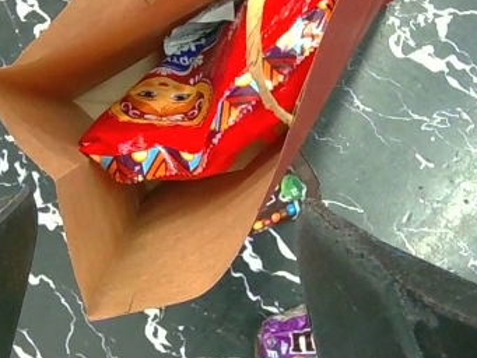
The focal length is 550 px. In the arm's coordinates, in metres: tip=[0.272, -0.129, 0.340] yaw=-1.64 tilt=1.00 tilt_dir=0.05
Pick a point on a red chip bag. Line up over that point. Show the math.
Red chip bag: at (193, 115)
Going straight down, the gripper lands at: (212, 206)
Gap right in the image ≈ -0.016 m
Gap up in the image ≈ 0.052 m
Image right, in the arm's axes = (cos(yaw), sin(yaw)) = (cos(-1.64), sin(-1.64)) = (-0.069, -0.998)
Image up, in the arm's axes = (-sin(yaw), cos(yaw)) = (0.998, -0.069)
Move = gap right × image right + gap up × image up = -0.016 × (-0.069, -0.998) + 0.052 × (0.998, -0.069) = (0.053, 0.012) m
New position = tip + move = (0.272, -0.129) + (0.053, 0.012) = (0.325, -0.117) m
Length of the move = √(0.053² + 0.012²) = 0.054 m
Lined up before moving (within 0.02 m)? 0.054 ≥ 0.02, so no
